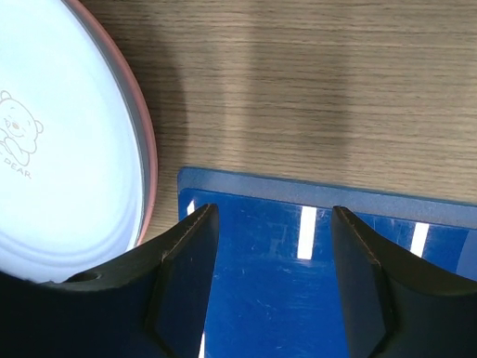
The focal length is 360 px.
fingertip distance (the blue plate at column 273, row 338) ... 0.126 meters
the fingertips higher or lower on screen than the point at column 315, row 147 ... lower
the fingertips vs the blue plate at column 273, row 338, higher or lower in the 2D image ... higher
